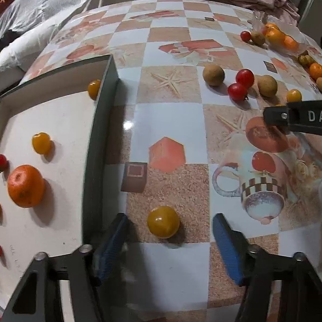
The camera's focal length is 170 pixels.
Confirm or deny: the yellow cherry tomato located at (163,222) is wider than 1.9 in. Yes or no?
no

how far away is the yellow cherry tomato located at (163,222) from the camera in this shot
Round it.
around 0.10 m

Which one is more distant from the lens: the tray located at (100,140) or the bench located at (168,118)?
the bench

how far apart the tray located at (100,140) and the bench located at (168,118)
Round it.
around 0.06 m

